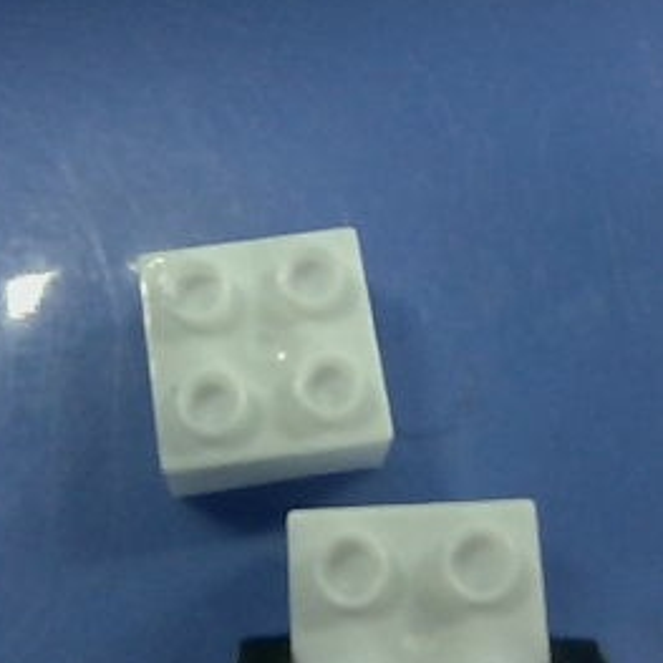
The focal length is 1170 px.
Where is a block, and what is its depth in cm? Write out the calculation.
Pixel: (419, 644)
Edge pixels: (291, 644), (545, 632)
Apparent size = √((545 - 291)² + (644 - 632)²) = 254 px
Real size ≈ 3.1 cm
Depth = focal length × real size / apparent size = 1170 × 3.1 / 254 = 14.3 cm
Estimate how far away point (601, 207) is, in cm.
19.2
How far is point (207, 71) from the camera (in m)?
0.197
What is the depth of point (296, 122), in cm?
19.5
